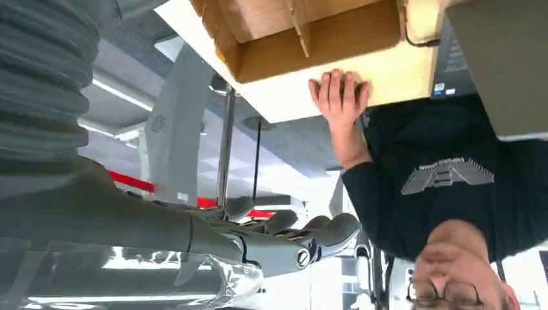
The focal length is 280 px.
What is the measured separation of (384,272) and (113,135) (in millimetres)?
2698

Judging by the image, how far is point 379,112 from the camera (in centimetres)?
95.7

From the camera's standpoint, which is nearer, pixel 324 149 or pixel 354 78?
pixel 354 78

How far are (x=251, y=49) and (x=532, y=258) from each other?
4.209m

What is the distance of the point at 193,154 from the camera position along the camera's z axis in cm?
144.1

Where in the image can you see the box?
[310, 39]

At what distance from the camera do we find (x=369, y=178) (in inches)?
32.50

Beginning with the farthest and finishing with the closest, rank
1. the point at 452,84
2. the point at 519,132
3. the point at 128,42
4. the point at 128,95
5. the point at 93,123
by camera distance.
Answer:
1. the point at 93,123
2. the point at 128,95
3. the point at 128,42
4. the point at 452,84
5. the point at 519,132

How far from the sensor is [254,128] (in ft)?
8.928

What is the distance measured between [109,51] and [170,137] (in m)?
0.801

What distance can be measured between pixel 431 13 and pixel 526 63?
16.8 centimetres

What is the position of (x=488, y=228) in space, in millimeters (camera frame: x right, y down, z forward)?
(523, 175, 676)

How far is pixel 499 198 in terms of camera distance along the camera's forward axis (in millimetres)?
674

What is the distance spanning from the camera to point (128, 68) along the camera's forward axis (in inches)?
72.08

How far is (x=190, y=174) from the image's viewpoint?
1.385m

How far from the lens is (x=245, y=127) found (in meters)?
2.718

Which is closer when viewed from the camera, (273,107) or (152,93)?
(273,107)

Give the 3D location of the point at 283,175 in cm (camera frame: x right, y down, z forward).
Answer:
(13.4, 29.1, 426.0)
